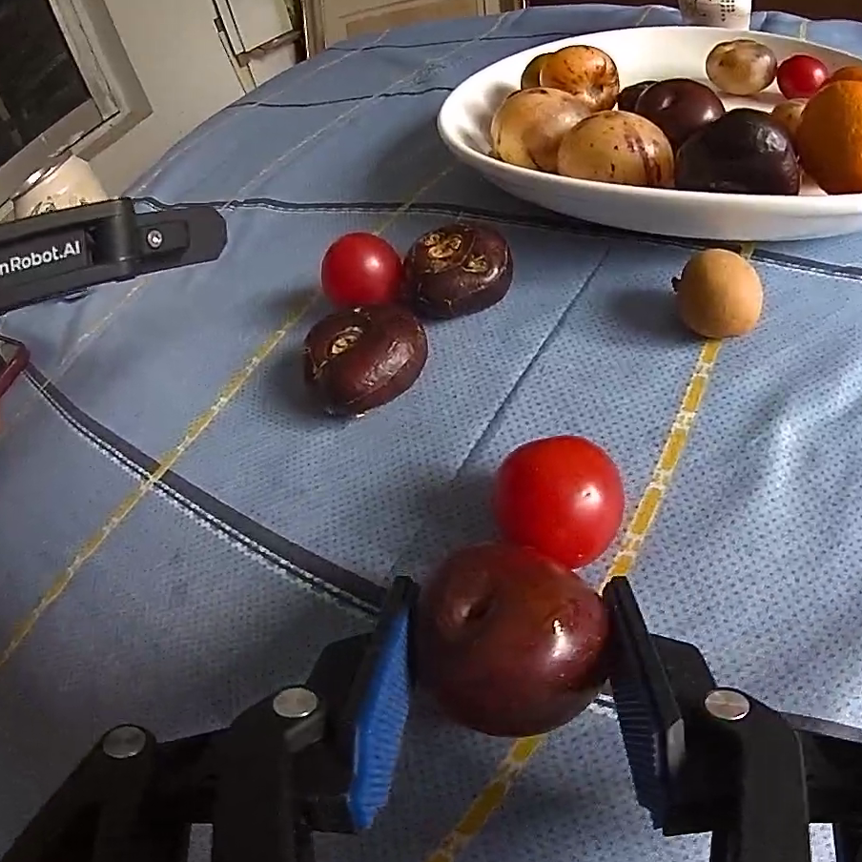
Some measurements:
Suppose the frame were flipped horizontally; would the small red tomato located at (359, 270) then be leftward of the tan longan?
no
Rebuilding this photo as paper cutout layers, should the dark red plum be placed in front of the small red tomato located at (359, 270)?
yes
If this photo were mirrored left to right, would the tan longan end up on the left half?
yes
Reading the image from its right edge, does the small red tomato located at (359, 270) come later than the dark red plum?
yes
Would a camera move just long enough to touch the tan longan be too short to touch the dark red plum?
no
